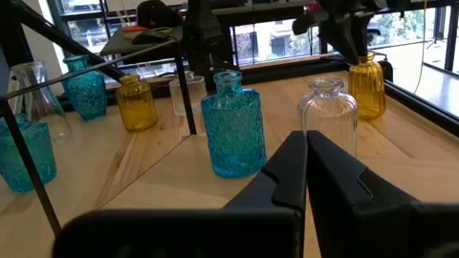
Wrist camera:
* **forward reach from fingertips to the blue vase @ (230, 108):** 19.6 centimetres.
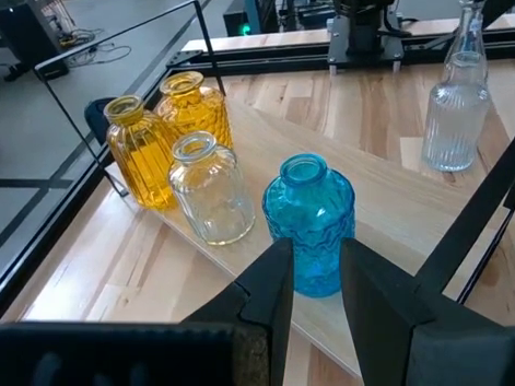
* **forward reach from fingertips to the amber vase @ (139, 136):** 22.7 centimetres.
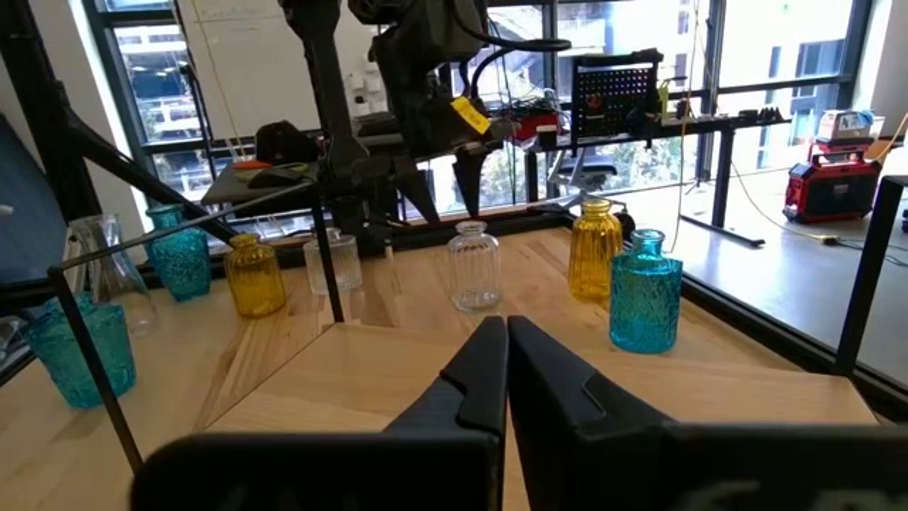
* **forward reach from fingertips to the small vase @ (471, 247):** 41.0 centimetres.
